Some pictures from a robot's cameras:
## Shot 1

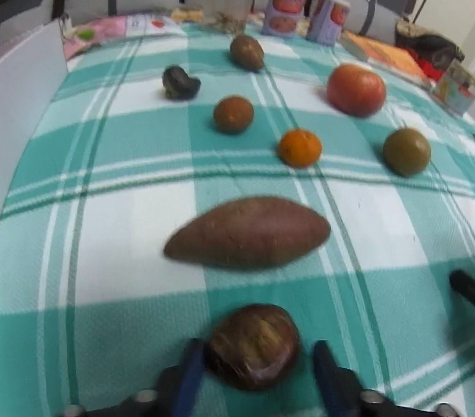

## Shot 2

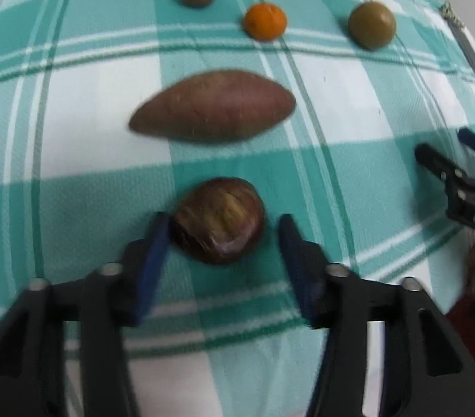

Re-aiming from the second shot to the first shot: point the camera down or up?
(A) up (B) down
A
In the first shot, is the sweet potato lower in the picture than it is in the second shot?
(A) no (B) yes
B
